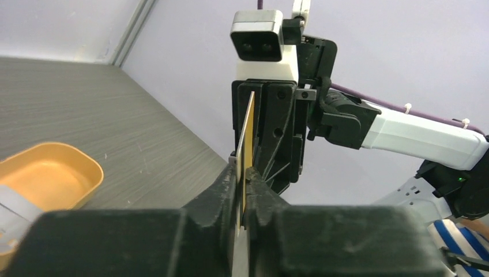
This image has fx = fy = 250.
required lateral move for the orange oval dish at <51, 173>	Left.
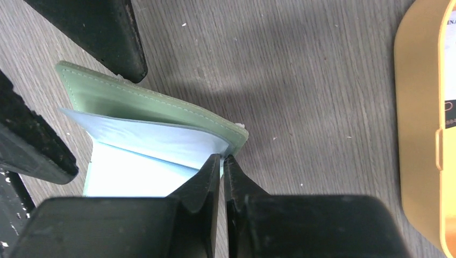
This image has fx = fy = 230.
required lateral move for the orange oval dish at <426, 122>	Right.
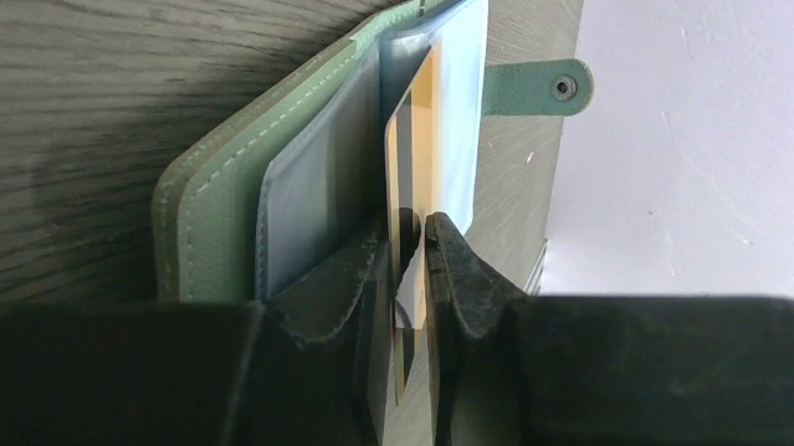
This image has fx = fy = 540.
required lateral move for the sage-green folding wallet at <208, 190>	Left.
